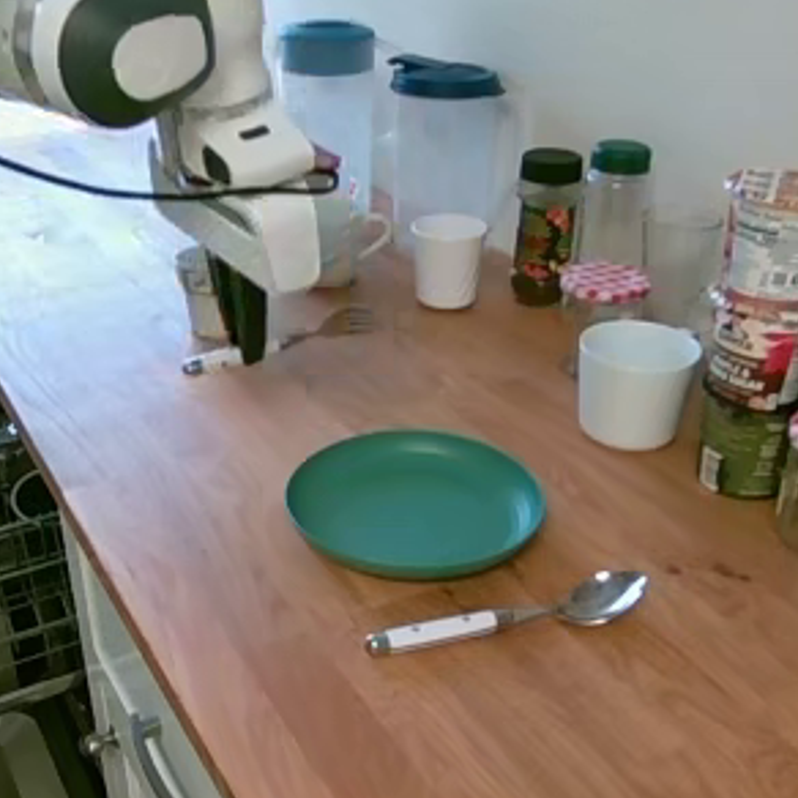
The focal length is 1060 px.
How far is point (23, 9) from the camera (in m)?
0.63
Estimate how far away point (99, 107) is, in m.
0.64
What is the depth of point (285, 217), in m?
0.72
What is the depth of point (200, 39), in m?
0.66
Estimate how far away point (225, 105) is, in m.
0.71
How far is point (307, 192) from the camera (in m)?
0.73
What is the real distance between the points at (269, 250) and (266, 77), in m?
0.12
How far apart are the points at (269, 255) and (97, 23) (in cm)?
18.0
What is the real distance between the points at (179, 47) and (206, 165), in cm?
8.7
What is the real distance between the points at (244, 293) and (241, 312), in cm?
1.7
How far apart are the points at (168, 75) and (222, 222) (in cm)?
13.7
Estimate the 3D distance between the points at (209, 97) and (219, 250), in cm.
12.1
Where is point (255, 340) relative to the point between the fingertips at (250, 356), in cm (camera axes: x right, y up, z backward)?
0.6, 1.0, 2.2
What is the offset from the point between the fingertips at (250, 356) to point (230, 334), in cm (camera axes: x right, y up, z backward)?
-1.4, 1.6, 1.4
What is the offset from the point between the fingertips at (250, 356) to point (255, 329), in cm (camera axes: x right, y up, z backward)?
0.7, 1.8, 3.0
